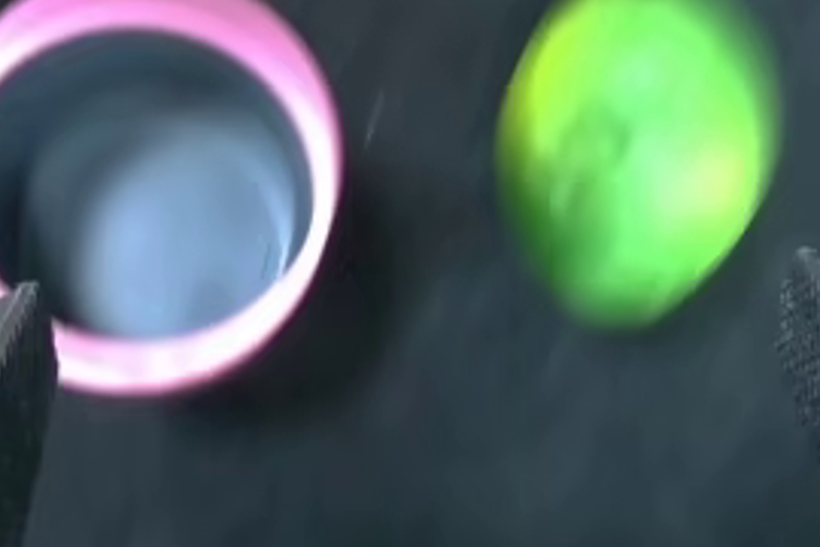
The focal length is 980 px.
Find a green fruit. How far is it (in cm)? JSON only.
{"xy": [642, 101], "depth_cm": 22.4}
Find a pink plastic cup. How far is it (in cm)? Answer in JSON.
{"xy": [144, 65], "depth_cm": 25.3}
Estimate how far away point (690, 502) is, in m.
0.27
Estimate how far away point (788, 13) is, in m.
0.29
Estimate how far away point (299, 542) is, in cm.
26.1
